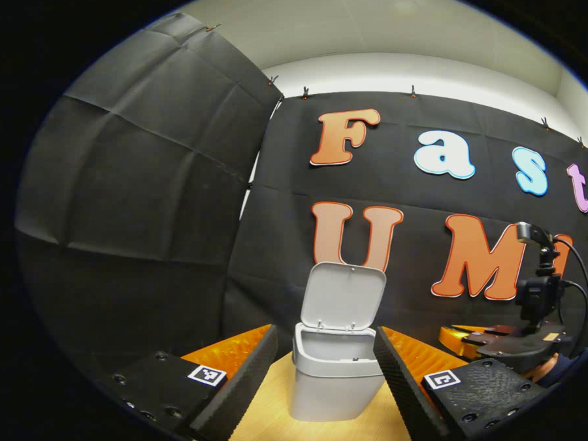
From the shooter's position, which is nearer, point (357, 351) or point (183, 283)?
point (357, 351)

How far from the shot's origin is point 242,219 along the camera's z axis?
923 mm

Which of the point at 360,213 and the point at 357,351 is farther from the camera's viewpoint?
the point at 360,213

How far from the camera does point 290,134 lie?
37.93 inches

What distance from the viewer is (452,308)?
0.518m

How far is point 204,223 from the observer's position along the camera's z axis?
0.750 m

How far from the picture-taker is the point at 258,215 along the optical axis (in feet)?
2.972

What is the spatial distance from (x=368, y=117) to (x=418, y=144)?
0.923 ft

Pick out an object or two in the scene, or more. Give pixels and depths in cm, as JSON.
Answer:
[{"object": "bin", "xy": [336, 375], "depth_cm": 28.9}]

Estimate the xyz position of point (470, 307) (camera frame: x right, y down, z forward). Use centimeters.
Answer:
(61.2, 35.1, 48.4)

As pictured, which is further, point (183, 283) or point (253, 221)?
point (253, 221)

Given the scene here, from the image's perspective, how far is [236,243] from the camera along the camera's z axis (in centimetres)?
90.0

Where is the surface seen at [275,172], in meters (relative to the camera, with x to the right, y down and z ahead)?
(-0.089, -0.250, 0.935)

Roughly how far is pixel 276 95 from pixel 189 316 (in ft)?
4.409

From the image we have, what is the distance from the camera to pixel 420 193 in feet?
2.131

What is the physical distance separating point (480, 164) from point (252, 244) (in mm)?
1021

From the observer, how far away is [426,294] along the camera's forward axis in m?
0.572

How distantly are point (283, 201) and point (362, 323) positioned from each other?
624 mm
